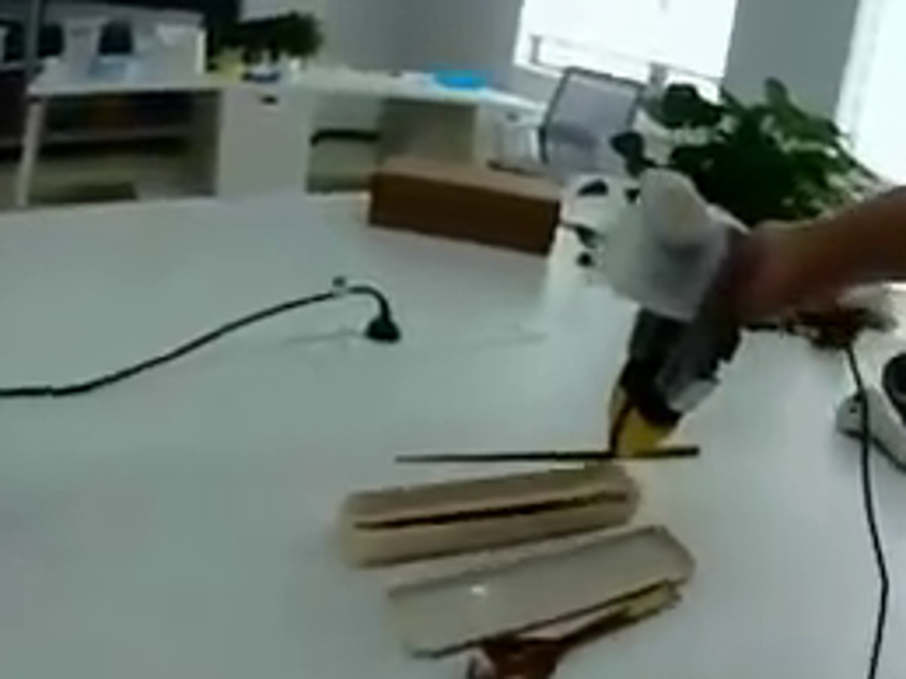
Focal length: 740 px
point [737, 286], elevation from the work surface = 0.23 m
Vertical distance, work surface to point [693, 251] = 0.25 m
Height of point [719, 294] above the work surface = 0.22 m
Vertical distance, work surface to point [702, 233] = 0.26 m
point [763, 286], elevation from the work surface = 0.23 m
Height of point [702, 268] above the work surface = 0.24 m
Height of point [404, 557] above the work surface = 0.00 m
